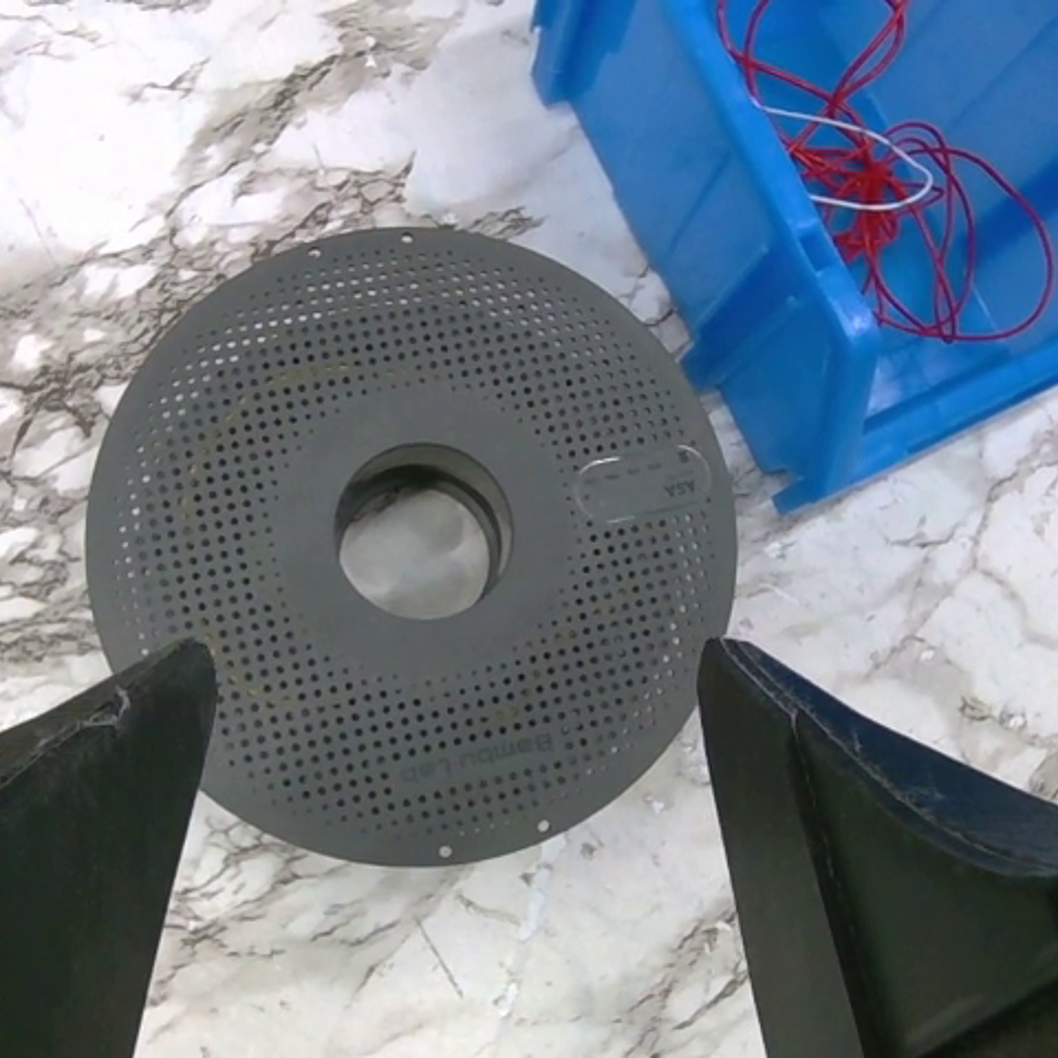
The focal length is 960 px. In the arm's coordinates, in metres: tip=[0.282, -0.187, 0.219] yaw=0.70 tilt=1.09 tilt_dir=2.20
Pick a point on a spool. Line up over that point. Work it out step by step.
Spool: at (228, 508)
Spot straight below the gripper: (414, 704)
Error right in the picture ≈ -0.057 m
Error up in the picture ≈ 0.058 m
Picture right, in the arm's axes = (cos(yaw), sin(yaw)) = (cos(0.70), sin(0.70)) = (0.765, 0.644)
Picture up, in the arm's axes = (-sin(yaw), cos(yaw)) = (-0.644, 0.765)
Move = error right × picture right + error up × picture up = -0.057 × (0.765, 0.644) + 0.058 × (-0.644, 0.765) = (-0.081, 0.008) m
Target = tip + move = (0.282, -0.187) + (-0.081, 0.008) = (0.201, -0.179) m
Distance to move = √((-0.081)² + 0.008²) = 0.081 m
Lined up already (within 0.02 m)? 0.081 ≥ 0.02, so no
